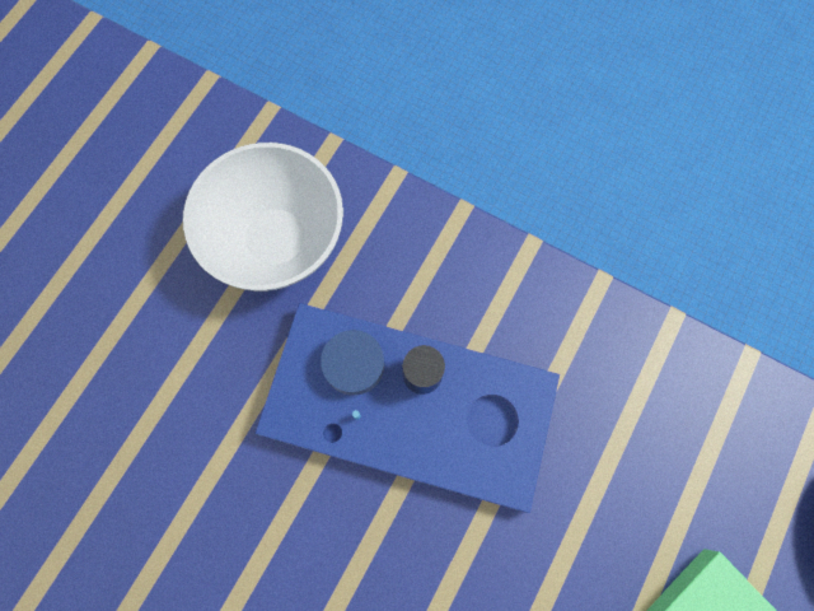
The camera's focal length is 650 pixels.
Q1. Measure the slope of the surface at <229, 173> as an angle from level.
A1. 63°.

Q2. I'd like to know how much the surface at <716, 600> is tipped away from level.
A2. 0°.

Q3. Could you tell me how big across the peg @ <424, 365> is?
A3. 1.0 inches.

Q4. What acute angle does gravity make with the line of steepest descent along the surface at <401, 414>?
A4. 90°.

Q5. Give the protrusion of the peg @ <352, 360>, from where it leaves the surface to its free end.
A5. 0.6 inches.

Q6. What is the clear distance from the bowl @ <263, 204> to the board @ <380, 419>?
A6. 0.6 inches.

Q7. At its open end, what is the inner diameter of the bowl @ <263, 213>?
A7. 3.8 inches.

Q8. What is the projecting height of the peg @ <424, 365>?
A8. 1.2 inches.

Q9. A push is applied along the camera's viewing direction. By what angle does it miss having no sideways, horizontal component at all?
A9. 16°.

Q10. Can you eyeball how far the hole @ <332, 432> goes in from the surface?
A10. 0.4 inches.

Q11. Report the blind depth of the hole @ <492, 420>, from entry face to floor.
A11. 0.4 inches.

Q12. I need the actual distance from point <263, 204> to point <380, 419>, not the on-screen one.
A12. 6.9 inches.

